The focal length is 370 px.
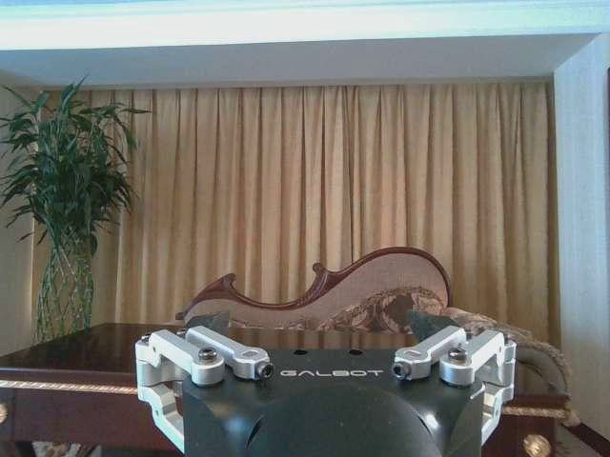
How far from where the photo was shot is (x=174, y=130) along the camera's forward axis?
3009mm

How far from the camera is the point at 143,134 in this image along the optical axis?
3.02 metres

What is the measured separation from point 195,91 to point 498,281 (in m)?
2.75

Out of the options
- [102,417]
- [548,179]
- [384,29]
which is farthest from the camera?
[548,179]

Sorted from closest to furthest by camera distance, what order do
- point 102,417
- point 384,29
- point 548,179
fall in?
point 102,417
point 384,29
point 548,179

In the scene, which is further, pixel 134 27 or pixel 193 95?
pixel 193 95

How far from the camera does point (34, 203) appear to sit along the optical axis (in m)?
2.22

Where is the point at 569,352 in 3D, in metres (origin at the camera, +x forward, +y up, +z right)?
(2.214, -0.731, 1.612)

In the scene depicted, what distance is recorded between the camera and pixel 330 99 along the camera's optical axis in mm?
2902

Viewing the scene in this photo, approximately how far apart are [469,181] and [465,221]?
30.7cm

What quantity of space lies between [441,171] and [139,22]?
7.480 ft

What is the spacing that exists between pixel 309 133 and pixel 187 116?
1.00 m

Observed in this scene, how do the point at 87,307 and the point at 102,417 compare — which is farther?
the point at 87,307

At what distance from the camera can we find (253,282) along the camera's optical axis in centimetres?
290.8

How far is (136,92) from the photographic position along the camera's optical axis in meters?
3.05

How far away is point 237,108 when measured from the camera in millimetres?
2980

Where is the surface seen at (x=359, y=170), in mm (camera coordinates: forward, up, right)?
(2890, 467, 457)

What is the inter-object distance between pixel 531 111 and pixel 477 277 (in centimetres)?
133.7

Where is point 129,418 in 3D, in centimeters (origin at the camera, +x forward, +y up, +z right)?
(74.1, -37.6, -34.4)

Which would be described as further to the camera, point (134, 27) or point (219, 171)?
point (219, 171)

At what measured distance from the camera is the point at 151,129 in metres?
3.02

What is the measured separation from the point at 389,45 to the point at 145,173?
2060 mm

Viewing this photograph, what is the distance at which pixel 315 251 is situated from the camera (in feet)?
9.32
